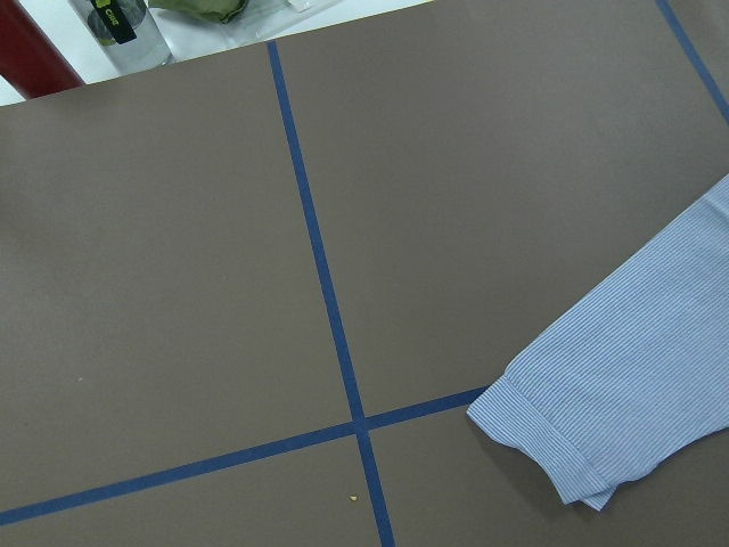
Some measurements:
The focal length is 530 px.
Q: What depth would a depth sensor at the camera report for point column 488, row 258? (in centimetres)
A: 46.2 cm
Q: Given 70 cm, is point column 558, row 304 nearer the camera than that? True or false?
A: True
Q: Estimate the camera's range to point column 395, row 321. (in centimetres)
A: 44.8 cm
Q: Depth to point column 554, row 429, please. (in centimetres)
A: 40.9 cm
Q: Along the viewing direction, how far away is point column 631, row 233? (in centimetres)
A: 46.1 cm
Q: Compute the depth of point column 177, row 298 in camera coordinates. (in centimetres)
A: 46.7 cm
